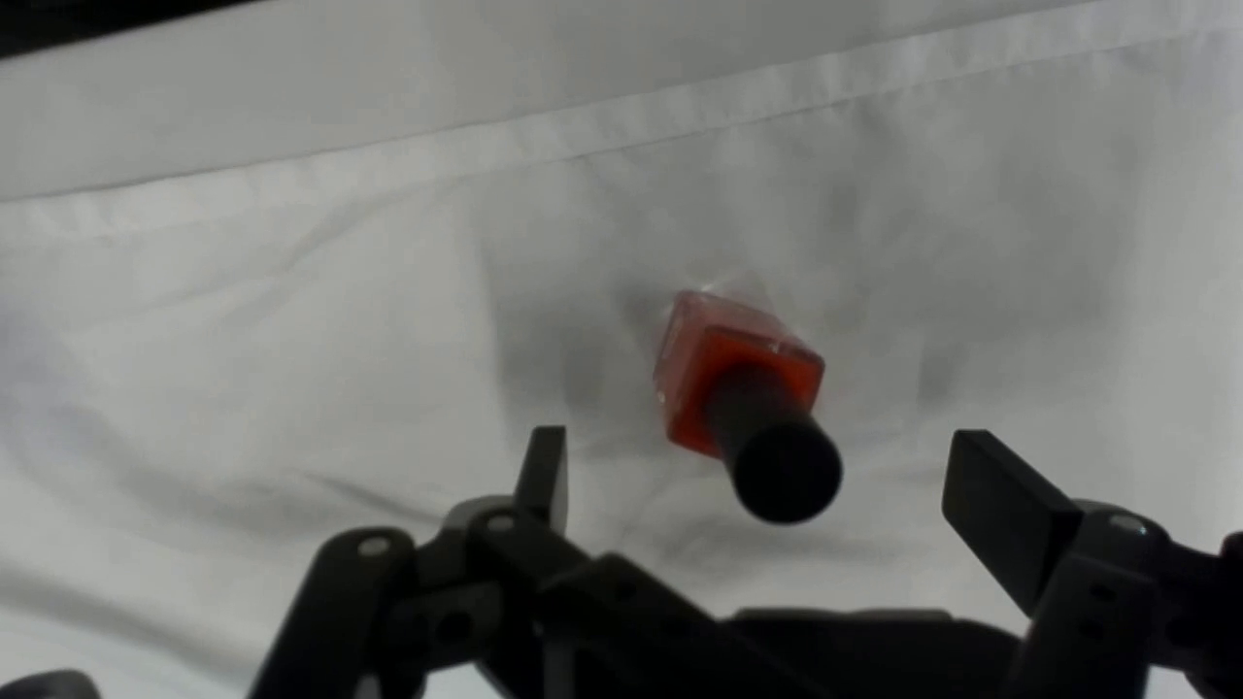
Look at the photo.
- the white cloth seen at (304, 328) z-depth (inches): 7.2
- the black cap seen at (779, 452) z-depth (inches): 4.3
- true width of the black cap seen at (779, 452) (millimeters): 16
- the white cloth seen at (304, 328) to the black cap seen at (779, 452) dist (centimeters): 13.1
